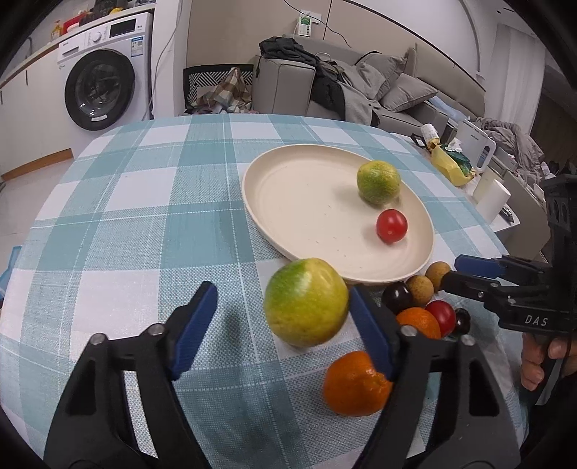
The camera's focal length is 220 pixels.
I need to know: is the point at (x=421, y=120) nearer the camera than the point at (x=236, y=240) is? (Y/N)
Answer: N.
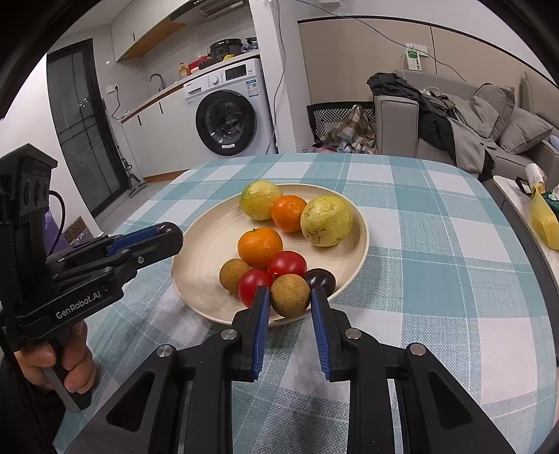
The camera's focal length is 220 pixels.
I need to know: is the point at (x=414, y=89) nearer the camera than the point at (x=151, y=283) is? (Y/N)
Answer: N.
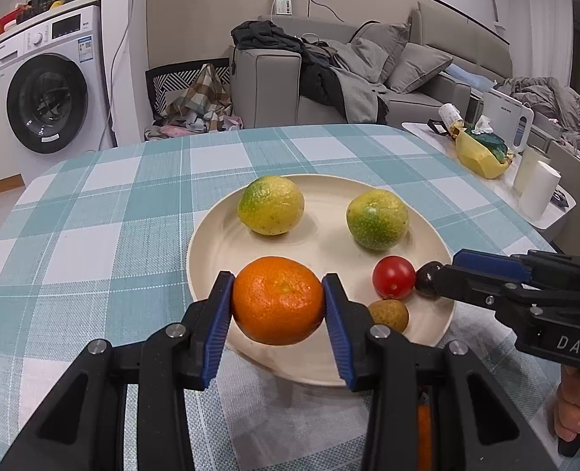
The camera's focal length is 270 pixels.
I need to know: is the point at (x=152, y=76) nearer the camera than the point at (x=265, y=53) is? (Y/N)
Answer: N.
